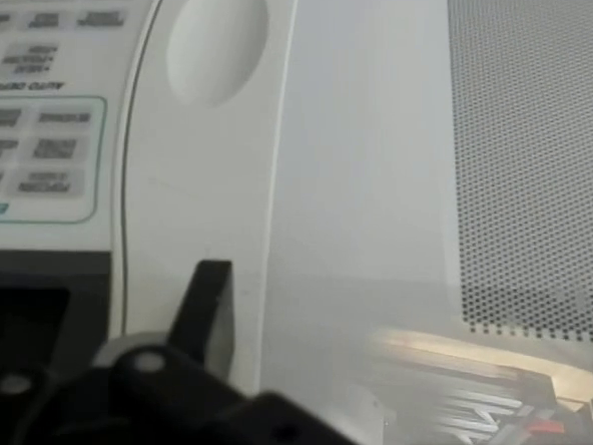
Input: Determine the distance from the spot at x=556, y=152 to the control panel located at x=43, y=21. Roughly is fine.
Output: approximately 17 cm
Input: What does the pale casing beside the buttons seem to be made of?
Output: It seems to be made of smooth white plastic.
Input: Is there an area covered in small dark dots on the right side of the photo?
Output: Yes, a pattern of small dark dots covers an area on the right.
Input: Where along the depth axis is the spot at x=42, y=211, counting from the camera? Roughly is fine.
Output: approximately 19 cm
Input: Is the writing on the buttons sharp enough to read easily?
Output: No, the writing on the buttons is blurry and hard to read.
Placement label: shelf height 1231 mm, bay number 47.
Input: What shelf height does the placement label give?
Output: The label gives a shelf height of 1231 mm.
